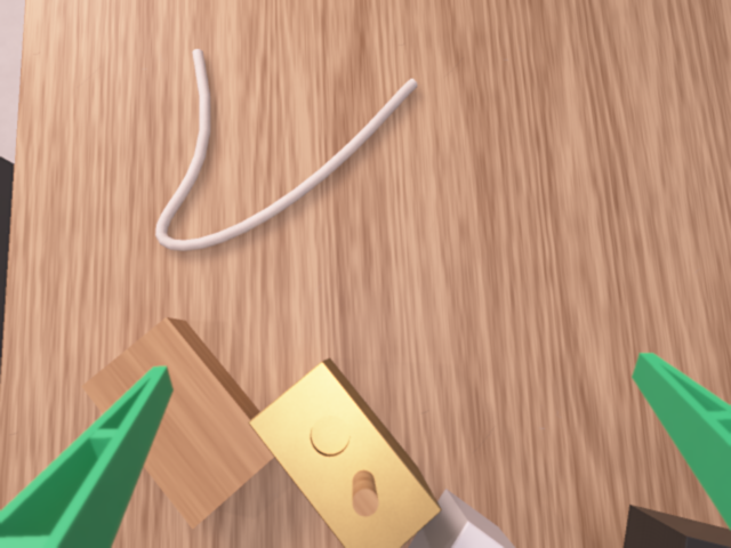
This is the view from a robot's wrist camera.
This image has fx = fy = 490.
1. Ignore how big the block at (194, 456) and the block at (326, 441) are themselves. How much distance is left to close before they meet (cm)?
0.8 centimeters
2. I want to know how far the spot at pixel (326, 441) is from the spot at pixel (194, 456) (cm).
7.2 centimeters
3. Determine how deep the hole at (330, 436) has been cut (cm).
0.5 centimeters
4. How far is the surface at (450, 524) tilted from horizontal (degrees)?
90°
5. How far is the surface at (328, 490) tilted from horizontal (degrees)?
0°
